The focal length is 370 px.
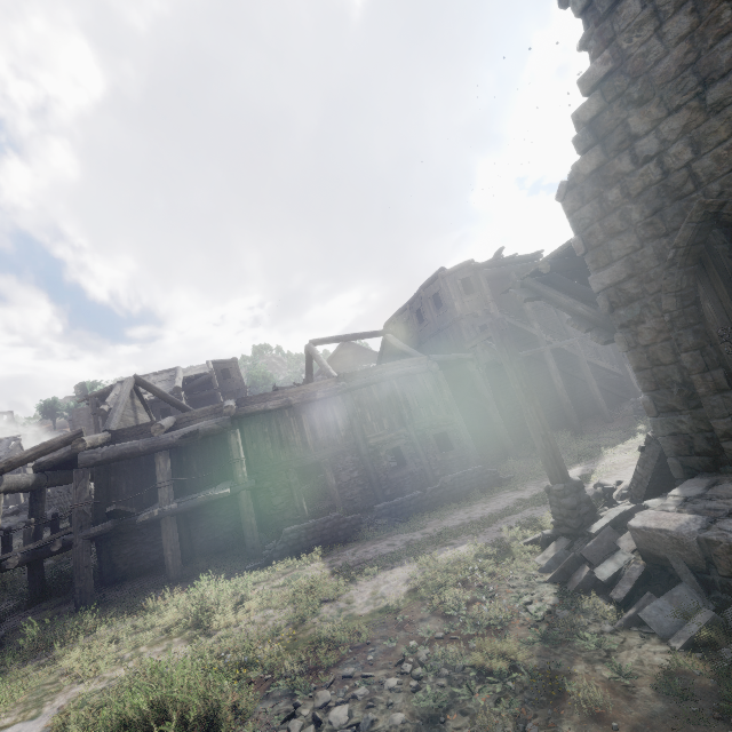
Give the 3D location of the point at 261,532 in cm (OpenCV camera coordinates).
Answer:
(-373, 593, 1303)

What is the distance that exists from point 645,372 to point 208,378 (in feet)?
97.2

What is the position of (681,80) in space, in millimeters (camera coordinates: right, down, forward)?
(4735, -4288, 5500)

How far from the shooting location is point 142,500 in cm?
1328

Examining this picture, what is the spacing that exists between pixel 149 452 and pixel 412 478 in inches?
401

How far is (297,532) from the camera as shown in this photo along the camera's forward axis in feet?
36.2

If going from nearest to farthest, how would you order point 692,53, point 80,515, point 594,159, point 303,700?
1. point 303,700
2. point 692,53
3. point 594,159
4. point 80,515

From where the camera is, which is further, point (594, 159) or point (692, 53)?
point (594, 159)

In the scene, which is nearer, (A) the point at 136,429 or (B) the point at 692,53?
(B) the point at 692,53

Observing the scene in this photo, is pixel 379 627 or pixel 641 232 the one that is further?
pixel 641 232

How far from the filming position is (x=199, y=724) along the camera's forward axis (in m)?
4.68

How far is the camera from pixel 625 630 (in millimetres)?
4586

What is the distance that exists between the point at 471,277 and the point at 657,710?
1923 cm

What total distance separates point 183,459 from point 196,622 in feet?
24.5

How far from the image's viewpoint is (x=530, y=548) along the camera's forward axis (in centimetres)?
755

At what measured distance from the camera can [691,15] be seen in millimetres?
5250

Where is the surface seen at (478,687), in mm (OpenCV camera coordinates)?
(1299, 3711, 4219)

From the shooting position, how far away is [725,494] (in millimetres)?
5336

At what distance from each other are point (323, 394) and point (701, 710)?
45.2 ft

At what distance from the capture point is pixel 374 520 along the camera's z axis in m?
11.7

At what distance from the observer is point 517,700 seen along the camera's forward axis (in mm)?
3918

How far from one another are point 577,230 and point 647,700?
721 centimetres

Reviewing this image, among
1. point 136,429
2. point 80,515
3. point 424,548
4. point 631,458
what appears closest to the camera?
point 424,548
